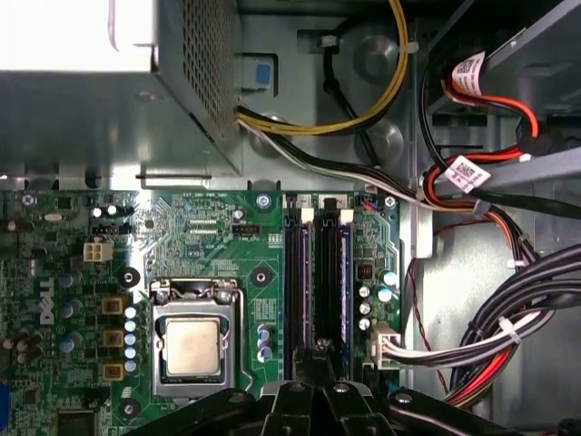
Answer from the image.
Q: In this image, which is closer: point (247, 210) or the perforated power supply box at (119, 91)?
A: perforated power supply box at (119, 91)
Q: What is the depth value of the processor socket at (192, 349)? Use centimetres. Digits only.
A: 19.9
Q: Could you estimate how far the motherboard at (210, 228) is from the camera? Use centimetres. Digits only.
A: 20.6
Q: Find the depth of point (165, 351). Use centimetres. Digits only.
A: 20.0
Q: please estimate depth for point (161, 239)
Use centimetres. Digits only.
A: 20.5
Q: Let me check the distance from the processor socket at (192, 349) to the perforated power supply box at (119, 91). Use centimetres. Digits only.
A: 15.9
